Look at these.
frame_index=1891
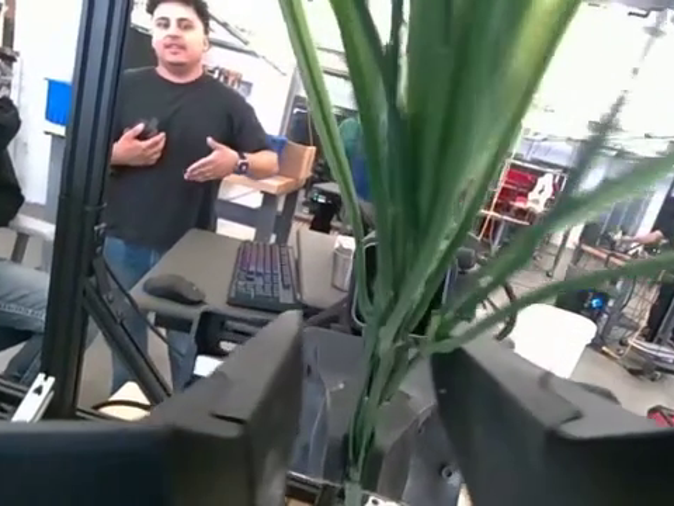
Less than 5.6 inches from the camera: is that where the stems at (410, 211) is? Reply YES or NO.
YES

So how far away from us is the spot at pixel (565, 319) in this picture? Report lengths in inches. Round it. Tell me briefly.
Estimated at 124 inches.

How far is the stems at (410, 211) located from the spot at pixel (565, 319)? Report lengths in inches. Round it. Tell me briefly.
Roughly 137 inches in a straight line.

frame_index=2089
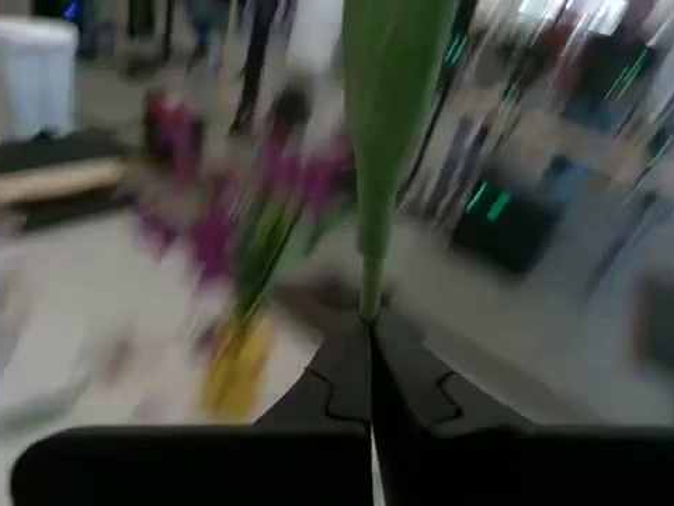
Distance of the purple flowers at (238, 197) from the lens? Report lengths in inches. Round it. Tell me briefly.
Roughly 14 inches.

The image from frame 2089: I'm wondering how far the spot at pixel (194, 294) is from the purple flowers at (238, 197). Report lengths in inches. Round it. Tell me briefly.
Just about 12 inches.

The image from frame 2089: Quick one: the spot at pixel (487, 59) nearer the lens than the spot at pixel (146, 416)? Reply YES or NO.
NO

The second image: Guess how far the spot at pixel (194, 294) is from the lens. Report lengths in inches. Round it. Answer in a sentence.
I'd estimate 25 inches.

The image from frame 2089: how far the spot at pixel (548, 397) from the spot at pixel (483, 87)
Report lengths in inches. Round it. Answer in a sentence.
I get 87 inches.

